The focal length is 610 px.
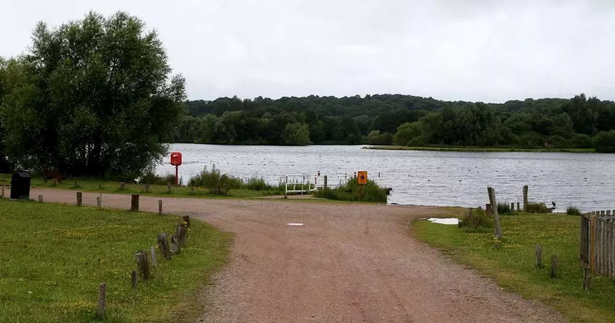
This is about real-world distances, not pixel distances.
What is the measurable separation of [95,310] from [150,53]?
130 ft

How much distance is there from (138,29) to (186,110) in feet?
25.6

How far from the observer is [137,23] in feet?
154

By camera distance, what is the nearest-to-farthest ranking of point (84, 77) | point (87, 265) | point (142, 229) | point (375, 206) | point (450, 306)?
point (450, 306), point (87, 265), point (142, 229), point (375, 206), point (84, 77)

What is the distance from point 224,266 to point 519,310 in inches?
270

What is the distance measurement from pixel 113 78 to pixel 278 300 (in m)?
37.8

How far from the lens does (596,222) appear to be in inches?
551

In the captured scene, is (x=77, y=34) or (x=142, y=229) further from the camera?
(x=77, y=34)

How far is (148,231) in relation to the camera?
1928cm

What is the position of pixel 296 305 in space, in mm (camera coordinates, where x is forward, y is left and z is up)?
(10766, 201, -2569)

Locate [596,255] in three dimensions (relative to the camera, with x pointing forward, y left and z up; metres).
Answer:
(13.85, -6.61, -2.15)

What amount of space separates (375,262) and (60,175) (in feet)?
108

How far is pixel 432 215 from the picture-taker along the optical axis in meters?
26.9

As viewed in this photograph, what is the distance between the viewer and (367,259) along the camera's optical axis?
50.9 ft

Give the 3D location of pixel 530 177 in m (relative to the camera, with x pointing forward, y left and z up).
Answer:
(71.94, -26.48, -1.91)

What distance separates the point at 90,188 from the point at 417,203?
2130 centimetres

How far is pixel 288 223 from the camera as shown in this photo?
74.1ft

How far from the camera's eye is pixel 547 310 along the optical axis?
1070 cm

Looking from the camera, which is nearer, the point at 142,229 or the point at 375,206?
the point at 142,229

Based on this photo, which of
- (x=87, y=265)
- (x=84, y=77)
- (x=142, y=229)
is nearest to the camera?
(x=87, y=265)

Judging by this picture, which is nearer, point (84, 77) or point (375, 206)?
point (375, 206)

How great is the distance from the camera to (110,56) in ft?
151

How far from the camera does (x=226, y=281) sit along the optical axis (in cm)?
1268
